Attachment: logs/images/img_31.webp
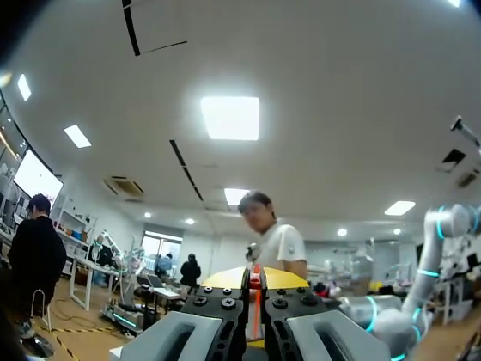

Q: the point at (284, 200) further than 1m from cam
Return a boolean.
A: True
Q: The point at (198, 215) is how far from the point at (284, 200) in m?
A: 2.03m.
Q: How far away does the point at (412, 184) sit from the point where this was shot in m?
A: 2.31m.
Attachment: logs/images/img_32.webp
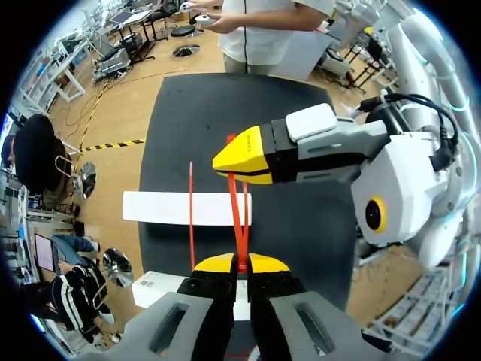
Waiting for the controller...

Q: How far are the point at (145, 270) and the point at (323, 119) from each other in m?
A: 0.50m.
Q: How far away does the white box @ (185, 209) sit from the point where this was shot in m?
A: 0.29m.
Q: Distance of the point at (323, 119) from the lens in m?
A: 0.08m.
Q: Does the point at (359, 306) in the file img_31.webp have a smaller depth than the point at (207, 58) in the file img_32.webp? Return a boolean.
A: True
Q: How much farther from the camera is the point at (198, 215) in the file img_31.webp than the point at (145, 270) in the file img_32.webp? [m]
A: 3.80m.
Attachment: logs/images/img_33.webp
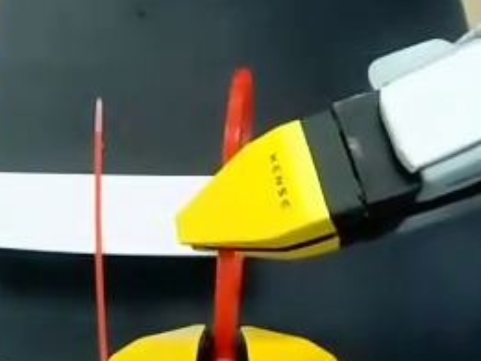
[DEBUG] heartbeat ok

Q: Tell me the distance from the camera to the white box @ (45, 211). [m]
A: 0.28m.
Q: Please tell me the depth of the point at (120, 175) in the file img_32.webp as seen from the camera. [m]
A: 1.08m.
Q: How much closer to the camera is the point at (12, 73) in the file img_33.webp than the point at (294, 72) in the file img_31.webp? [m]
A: 1.01m.
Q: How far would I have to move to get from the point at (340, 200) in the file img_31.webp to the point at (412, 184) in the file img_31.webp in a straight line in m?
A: 1.58m.
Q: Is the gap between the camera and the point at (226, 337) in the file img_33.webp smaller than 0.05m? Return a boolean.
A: False
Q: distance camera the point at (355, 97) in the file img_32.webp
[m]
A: 1.69m.
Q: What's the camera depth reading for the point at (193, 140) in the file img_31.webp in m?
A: 2.31m.
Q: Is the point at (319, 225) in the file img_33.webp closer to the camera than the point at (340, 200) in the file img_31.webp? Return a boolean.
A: True
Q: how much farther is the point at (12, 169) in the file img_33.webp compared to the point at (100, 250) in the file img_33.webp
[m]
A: 0.10m.
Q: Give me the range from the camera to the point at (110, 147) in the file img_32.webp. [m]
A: 1.11m.
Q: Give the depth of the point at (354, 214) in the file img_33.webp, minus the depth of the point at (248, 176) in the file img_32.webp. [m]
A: -0.04m.
